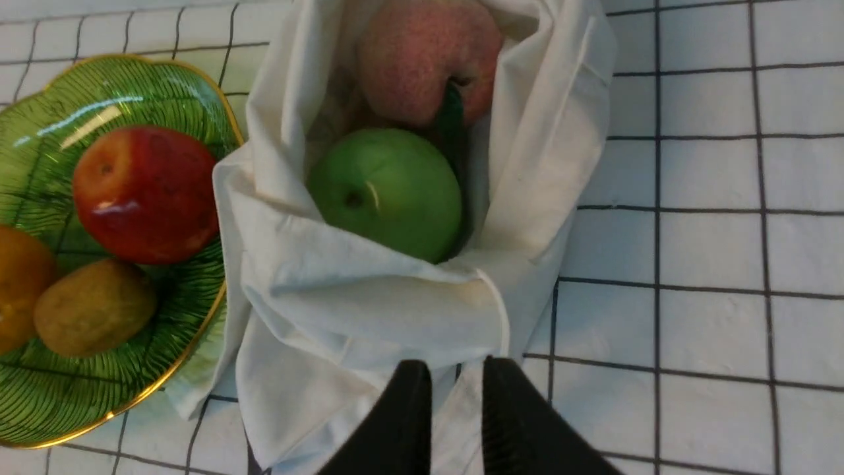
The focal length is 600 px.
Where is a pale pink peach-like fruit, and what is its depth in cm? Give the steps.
Location: (422, 59)
Endpoints: (355, 63), (496, 63)
Size in the image = 496 - 355 = 141 px
Actual size ≈ 7.4 cm
Distance = focal length * actual size / size in the image = 600 * 7.4 / 141 = 31.5 cm
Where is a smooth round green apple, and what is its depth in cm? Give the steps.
Location: (386, 192)
Endpoints: (321, 158), (462, 214)
Size in the image = sqrt((462 - 321)^2 + (214 - 158)^2) = 152 px
Actual size ≈ 7.4 cm
Distance = focal length * actual size / size in the image = 600 * 7.4 / 152 = 29.2 cm
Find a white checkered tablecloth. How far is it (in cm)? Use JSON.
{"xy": [712, 251], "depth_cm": 30.2}
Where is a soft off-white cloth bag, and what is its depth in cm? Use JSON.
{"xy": [370, 309], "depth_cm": 25.3}
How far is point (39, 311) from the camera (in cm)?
34.0
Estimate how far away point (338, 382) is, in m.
0.32
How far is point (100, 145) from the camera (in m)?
0.34
